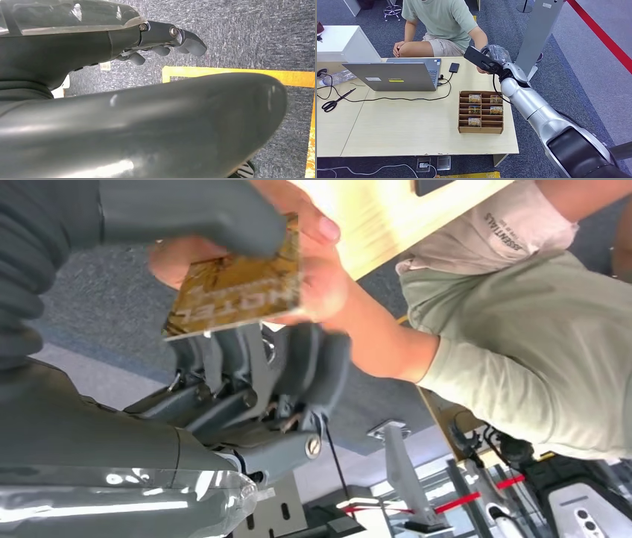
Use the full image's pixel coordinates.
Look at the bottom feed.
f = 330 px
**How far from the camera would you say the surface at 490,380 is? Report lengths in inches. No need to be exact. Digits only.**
15

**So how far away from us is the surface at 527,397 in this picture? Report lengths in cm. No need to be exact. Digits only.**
39

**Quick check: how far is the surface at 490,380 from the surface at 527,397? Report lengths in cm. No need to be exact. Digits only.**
5

